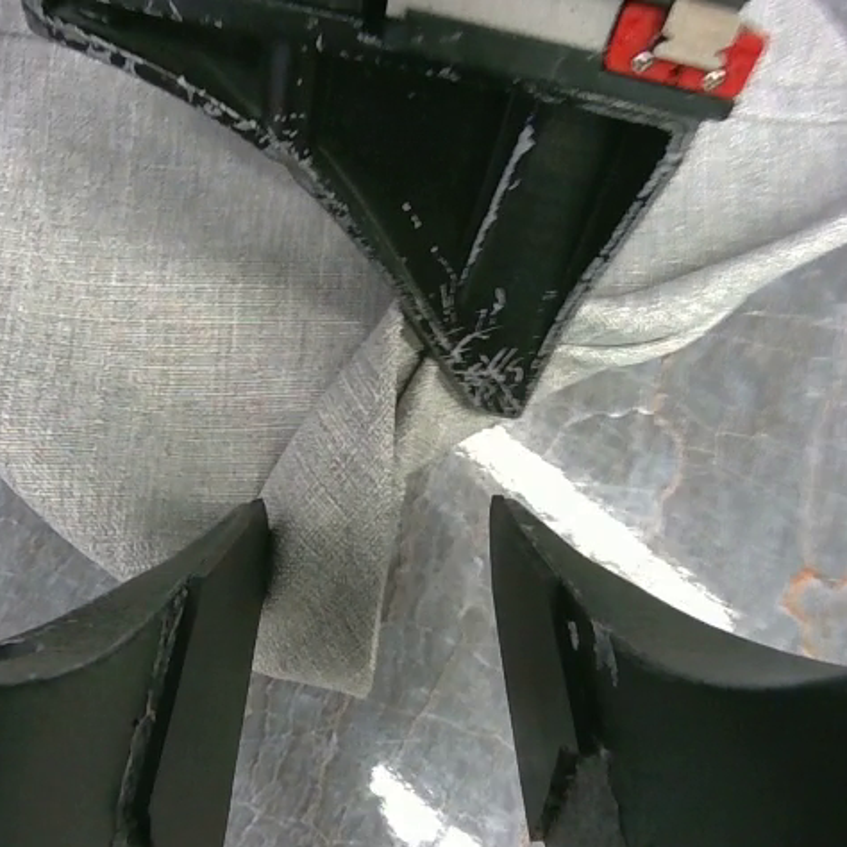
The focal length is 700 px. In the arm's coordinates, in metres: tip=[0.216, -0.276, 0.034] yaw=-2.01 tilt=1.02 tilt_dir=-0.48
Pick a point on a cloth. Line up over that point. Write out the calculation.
Cloth: pixel (163, 343)
Spot straight below the gripper: (376, 519)
Error right in the picture ≈ -0.051 m
Error up in the picture ≈ 0.043 m
Picture right, in the arm's axes = (cos(yaw), sin(yaw)) = (cos(-2.01), sin(-2.01)) = (-0.425, -0.905)
Picture up, in the arm's axes = (-sin(yaw), cos(yaw)) = (0.905, -0.425)
Move = error right * picture right + error up * picture up = -0.051 * (-0.425, -0.905) + 0.043 * (0.905, -0.425) = (0.061, 0.028) m
New position = tip + move = (0.216, -0.276) + (0.061, 0.028) = (0.277, -0.248) m
Distance to move = sqrt(0.061^2 + 0.028^2) = 0.067 m
Lined up to begin with (within 0.02 m)? 0.067 >= 0.02, so no
